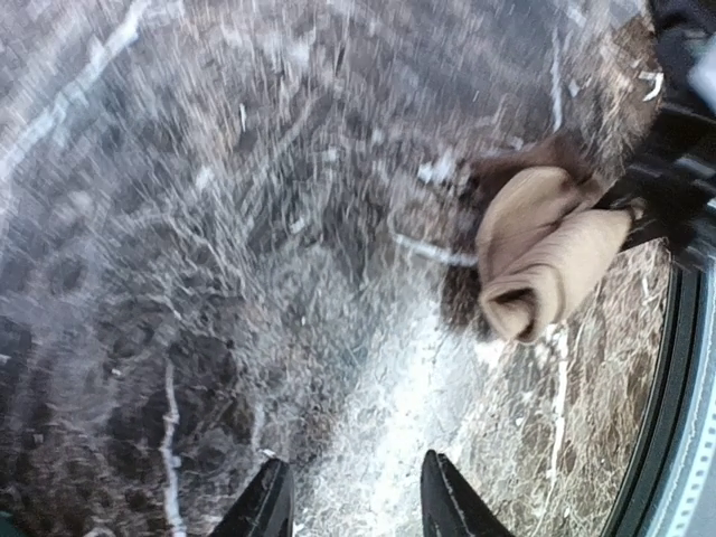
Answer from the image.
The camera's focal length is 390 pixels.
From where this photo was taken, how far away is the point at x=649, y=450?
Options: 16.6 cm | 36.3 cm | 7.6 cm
16.6 cm
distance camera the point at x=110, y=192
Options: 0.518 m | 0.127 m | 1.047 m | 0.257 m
0.127 m
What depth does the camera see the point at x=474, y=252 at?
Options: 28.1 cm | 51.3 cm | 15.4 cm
15.4 cm
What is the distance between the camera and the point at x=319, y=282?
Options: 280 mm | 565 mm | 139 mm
139 mm
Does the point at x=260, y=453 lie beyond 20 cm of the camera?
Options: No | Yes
No
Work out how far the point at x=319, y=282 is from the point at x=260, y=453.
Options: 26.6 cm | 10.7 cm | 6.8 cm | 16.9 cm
6.8 cm
